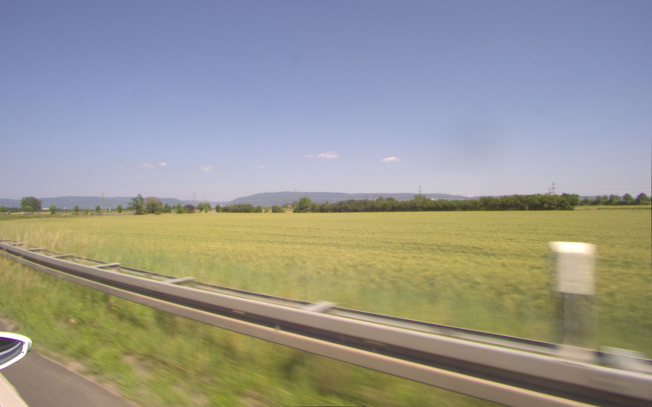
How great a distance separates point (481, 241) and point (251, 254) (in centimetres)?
1461

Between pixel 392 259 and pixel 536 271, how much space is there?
4.72 m

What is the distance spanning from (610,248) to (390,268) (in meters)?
15.7

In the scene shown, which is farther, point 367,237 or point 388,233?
point 388,233

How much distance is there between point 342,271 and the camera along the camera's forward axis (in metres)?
10.7

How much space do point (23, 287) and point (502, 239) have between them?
2386cm

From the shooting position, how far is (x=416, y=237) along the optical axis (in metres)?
25.0

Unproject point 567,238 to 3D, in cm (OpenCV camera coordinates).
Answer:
(1619, 188, 2240)

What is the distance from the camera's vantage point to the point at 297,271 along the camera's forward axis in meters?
10.3

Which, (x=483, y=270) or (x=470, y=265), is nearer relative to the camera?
(x=483, y=270)

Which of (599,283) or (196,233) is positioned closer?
(599,283)

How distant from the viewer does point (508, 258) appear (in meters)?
14.6

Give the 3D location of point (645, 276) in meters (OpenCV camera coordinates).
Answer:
(9.49, 1.92, 9.92)

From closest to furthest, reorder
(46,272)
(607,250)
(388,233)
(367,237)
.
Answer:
(46,272) → (607,250) → (367,237) → (388,233)

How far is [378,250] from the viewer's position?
17.7 m

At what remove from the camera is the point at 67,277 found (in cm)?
525

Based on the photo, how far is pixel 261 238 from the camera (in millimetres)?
25481

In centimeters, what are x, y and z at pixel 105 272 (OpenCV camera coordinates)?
(-282, 78, 427)

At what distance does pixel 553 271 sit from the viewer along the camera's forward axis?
9.98m

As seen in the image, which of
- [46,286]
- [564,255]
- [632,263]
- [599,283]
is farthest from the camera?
[564,255]

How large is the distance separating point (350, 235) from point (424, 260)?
15.7m

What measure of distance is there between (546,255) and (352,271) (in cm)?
1082

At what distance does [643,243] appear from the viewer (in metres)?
19.9
